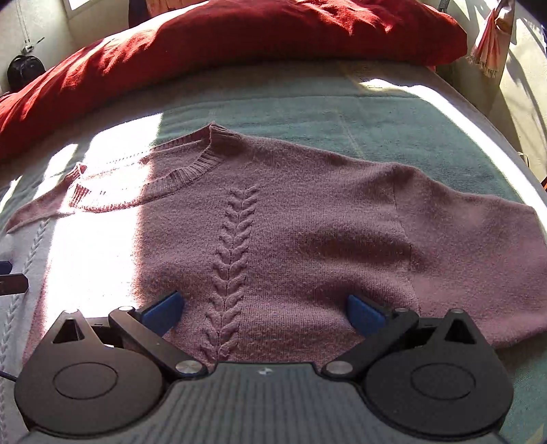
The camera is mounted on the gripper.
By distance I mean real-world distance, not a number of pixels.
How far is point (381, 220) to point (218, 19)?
17.5 inches.
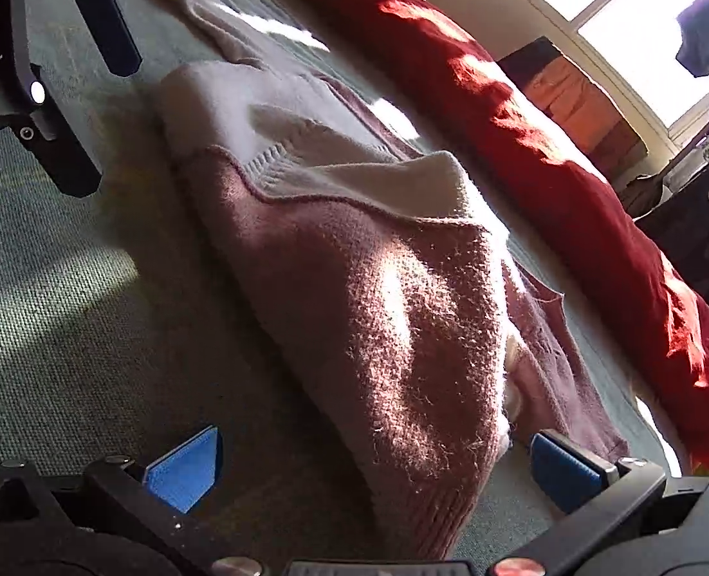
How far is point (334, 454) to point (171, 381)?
2.9 inches.
